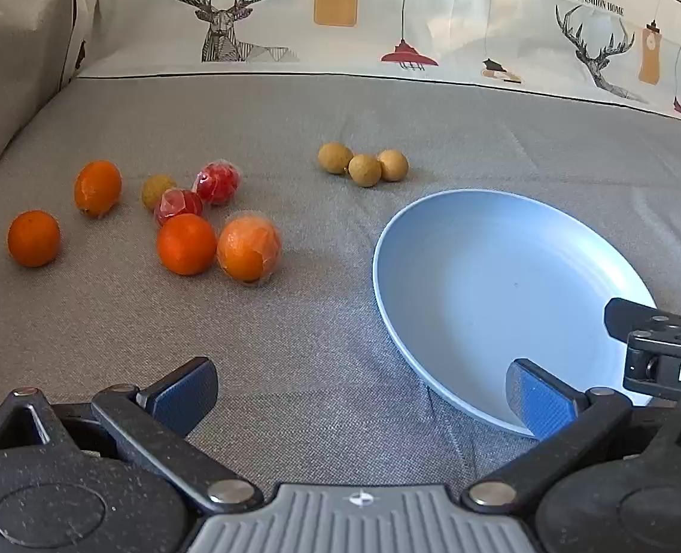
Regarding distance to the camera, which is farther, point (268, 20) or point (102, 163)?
point (268, 20)

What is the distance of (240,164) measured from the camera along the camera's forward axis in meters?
0.36

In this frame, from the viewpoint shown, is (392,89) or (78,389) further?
(392,89)

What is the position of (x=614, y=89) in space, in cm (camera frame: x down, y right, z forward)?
(-32.5, 47.9, 62.3)

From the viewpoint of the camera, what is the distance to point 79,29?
383 mm

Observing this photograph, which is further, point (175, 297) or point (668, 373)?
point (175, 297)

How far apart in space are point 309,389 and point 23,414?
0.16 meters

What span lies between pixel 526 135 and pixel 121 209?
0.42 metres

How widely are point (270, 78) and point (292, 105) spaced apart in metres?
0.07

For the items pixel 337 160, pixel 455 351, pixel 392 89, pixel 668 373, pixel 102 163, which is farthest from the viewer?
pixel 392 89

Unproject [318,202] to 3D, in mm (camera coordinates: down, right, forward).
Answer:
(-56, -17, 334)

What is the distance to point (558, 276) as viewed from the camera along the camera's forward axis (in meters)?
0.30

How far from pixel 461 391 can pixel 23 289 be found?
0.28 m

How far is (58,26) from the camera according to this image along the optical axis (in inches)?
13.04

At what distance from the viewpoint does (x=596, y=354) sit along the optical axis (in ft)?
0.83

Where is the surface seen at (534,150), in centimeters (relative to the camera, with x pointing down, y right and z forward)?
(-13.4, 20.7, 43.3)

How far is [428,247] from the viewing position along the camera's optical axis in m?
0.30

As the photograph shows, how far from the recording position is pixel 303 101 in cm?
44.4

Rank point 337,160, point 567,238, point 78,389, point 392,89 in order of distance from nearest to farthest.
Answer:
point 78,389
point 567,238
point 337,160
point 392,89

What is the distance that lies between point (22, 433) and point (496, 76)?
0.65m

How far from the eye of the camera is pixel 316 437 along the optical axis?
20.7 cm

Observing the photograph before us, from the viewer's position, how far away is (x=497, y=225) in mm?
322

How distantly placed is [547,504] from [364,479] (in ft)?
0.50
